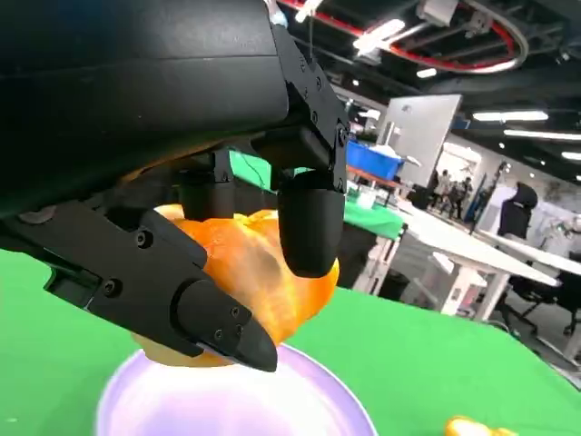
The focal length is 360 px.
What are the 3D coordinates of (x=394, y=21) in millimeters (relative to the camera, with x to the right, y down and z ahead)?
(1465, -2946, 5251)

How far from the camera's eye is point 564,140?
203.60 inches

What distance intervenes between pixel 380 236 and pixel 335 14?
18.524 ft

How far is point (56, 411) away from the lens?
0.233m

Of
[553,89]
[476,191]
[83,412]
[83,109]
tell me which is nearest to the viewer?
[83,109]

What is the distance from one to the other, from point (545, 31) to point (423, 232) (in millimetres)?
4157

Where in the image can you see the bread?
[259,282]

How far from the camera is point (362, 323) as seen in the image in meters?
0.510

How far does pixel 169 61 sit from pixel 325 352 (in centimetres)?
39.3

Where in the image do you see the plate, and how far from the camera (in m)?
(228, 403), 0.282 m

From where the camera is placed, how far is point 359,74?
20.470 feet

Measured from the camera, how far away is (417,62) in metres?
5.870

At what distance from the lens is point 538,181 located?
545.5cm

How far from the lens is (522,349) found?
0.620 metres

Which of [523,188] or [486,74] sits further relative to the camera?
[486,74]

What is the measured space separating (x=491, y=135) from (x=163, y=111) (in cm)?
641.3

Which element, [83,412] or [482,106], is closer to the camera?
[83,412]

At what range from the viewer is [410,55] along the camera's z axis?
5935 millimetres

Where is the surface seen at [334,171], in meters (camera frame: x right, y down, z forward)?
(0.014, -0.018, 0.133)
